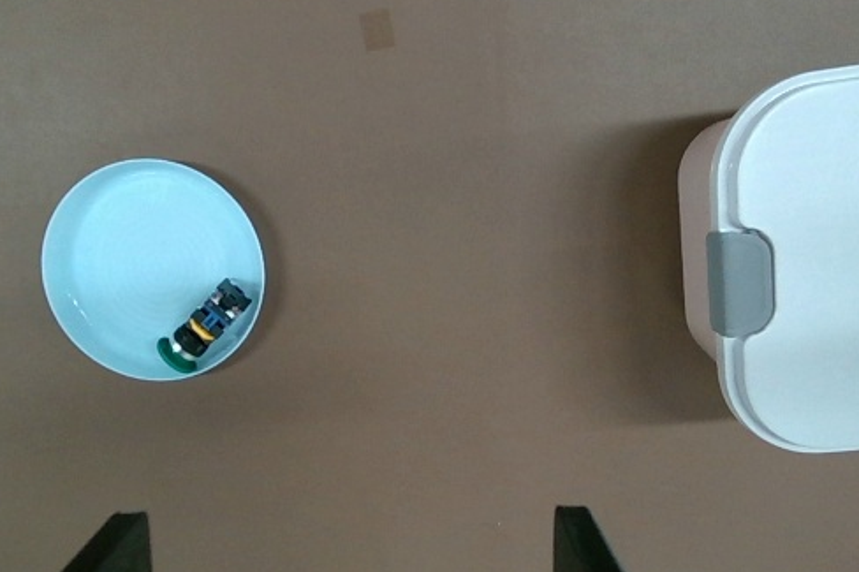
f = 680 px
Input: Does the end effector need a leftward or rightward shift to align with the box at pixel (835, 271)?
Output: With respect to the fingers, the box at pixel (835, 271) is located on the right.
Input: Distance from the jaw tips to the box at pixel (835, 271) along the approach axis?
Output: The axial distance from the jaws to the box at pixel (835, 271) is 0.248 m.
